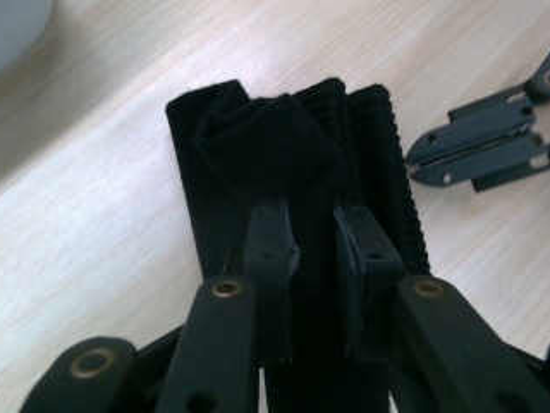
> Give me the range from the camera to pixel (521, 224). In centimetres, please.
16.4
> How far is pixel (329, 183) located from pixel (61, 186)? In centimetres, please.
8.9
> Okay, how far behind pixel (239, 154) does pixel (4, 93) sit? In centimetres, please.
2.8
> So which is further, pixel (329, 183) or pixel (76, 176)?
pixel (76, 176)
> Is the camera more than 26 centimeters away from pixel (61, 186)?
No.
